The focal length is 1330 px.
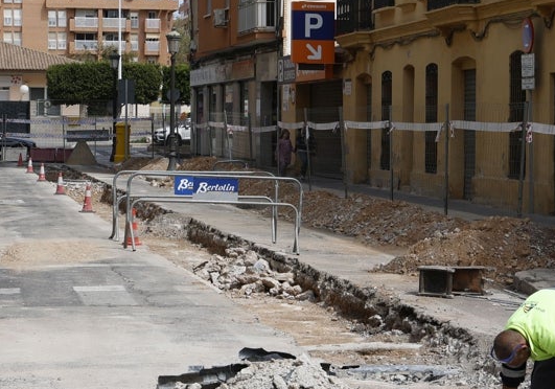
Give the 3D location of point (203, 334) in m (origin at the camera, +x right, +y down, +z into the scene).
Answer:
(-0.65, 1.21, 11.61)

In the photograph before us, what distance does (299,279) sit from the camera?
54.8 feet

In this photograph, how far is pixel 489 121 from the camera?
26918 millimetres

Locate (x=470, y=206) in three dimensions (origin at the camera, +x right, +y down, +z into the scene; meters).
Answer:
(3.86, 0.23, 26.79)

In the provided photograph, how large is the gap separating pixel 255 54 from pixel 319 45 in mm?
8445

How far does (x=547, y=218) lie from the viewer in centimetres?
2367

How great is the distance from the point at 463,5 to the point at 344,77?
10661mm

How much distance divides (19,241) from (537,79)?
34.3ft

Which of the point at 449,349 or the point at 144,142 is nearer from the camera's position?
the point at 449,349

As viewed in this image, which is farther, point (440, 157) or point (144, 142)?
point (144, 142)

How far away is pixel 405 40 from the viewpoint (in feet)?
108

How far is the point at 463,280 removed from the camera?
564 inches

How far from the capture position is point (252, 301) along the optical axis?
15433 mm

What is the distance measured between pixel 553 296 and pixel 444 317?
5685 millimetres

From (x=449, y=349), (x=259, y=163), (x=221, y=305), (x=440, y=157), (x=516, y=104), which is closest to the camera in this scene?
(x=449, y=349)

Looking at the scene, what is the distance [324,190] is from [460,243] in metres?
14.5

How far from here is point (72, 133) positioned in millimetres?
64286

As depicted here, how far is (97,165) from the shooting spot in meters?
50.3

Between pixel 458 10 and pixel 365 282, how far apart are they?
1440cm

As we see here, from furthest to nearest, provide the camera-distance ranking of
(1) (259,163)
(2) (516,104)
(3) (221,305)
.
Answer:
1. (1) (259,163)
2. (2) (516,104)
3. (3) (221,305)

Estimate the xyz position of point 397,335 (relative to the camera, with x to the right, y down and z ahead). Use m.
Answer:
(1.12, 1.31, 12.60)

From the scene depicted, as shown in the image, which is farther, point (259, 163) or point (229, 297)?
point (259, 163)

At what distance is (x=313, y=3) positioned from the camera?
38.5m
